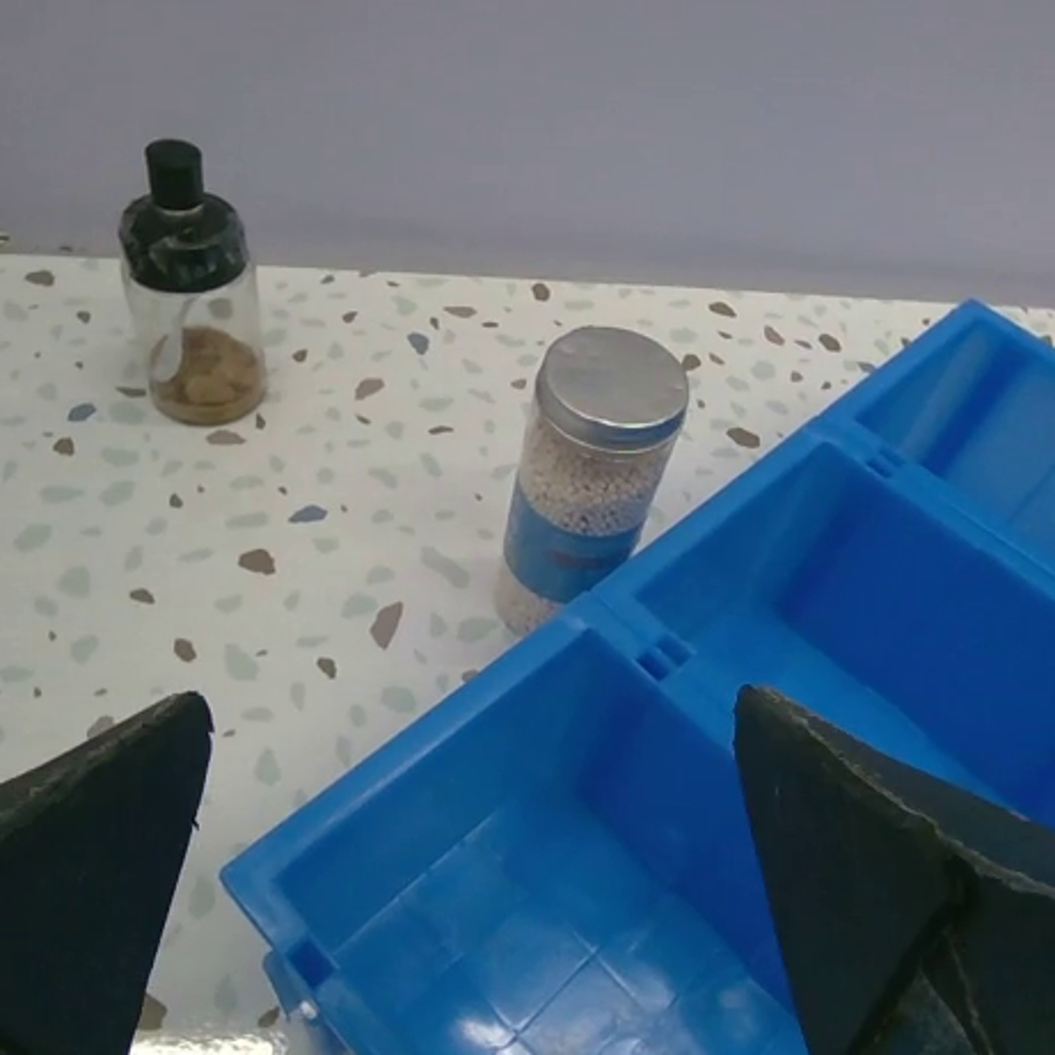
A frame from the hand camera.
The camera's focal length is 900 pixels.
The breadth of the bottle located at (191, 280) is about 0.063m.
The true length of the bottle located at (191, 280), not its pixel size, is 0.143m.
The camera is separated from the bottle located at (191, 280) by 0.426m.
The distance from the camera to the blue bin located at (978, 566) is 0.363m.
